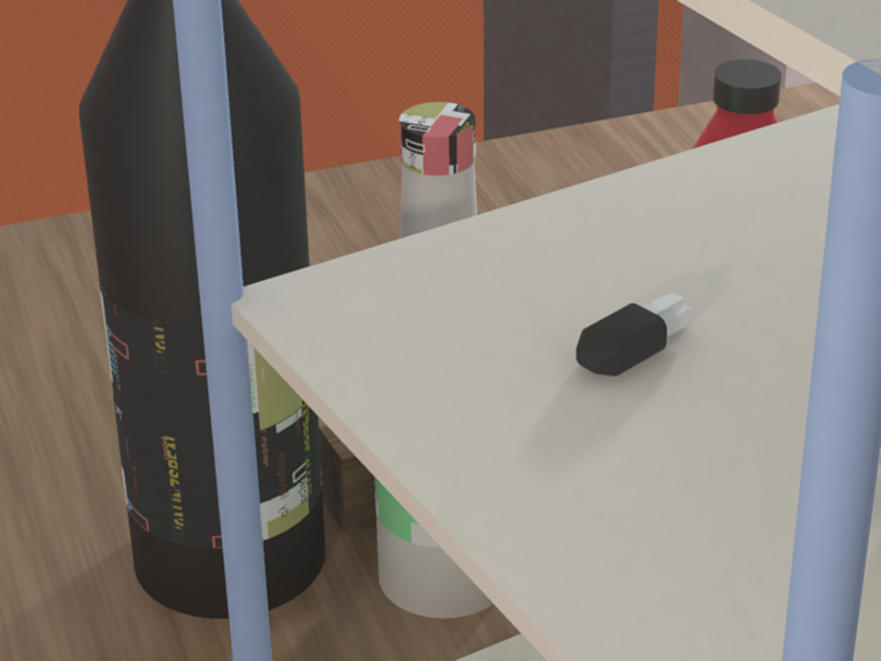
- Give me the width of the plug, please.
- 1.9 centimetres
